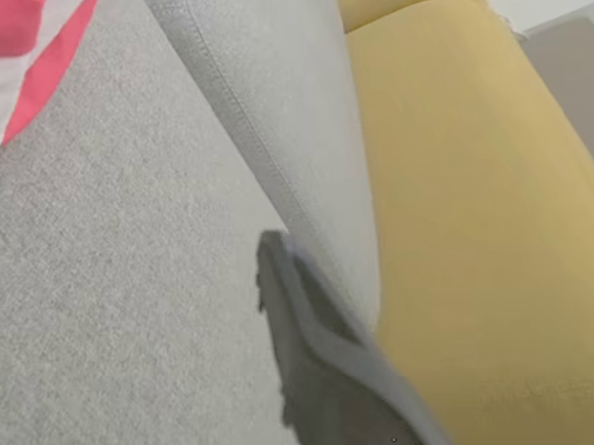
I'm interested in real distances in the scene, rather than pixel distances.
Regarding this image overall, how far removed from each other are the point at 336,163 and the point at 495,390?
33.5 centimetres

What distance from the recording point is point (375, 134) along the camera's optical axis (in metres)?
1.384

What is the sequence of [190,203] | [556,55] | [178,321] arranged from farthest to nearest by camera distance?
[556,55]
[190,203]
[178,321]

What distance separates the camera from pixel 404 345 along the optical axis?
3.190 ft

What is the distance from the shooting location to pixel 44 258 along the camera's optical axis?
21.4 cm

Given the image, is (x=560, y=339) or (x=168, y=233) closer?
(x=168, y=233)

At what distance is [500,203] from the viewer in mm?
1125

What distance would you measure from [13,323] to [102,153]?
3.94 inches

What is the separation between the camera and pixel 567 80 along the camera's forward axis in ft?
6.026

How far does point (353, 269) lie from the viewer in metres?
0.876

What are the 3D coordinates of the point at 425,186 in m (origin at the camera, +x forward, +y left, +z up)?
(1.215, -0.205, 0.061)

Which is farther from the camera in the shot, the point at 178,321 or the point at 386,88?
the point at 386,88

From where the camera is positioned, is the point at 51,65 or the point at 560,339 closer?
the point at 51,65

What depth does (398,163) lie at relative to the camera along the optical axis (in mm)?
1288

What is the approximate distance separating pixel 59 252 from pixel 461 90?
1.265 metres

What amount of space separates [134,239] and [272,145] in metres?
0.474

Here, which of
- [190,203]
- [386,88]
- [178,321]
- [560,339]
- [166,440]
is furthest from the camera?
[386,88]

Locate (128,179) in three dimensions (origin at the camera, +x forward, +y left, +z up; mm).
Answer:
(285, 72, 18)

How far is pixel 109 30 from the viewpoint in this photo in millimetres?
323

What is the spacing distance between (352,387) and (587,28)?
210.1 cm

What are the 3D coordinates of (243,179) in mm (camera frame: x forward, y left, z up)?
(469, 37, 29)

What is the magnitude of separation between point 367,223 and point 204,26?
0.428 m

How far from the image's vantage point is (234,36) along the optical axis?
2.292ft
